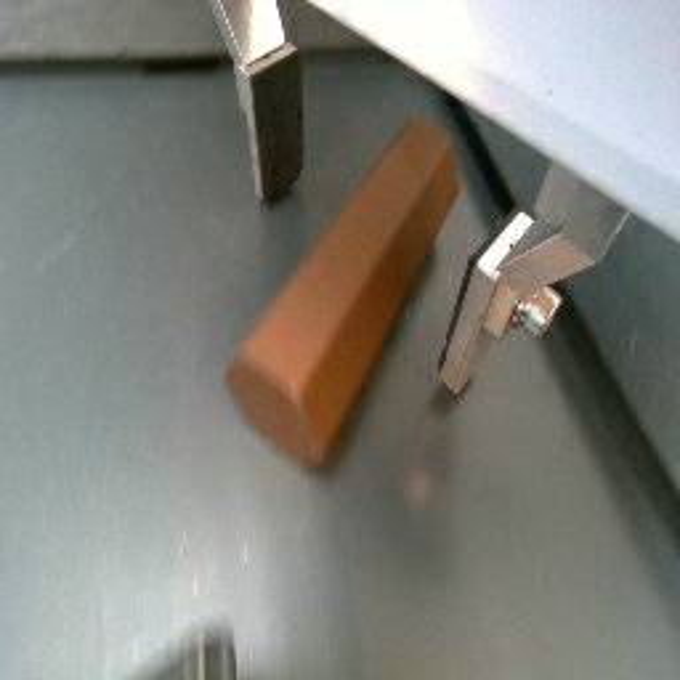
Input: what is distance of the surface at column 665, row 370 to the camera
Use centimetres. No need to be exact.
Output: Approx. 12 centimetres.
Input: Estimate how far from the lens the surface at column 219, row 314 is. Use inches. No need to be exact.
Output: Approx. 6 inches.
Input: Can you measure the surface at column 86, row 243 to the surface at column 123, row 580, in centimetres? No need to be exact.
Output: Approx. 10 centimetres.
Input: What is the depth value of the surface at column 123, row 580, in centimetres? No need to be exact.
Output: Approx. 10 centimetres.
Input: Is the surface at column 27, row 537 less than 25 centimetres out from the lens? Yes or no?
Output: Yes.
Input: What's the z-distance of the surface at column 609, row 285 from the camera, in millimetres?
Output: Approx. 136 millimetres.
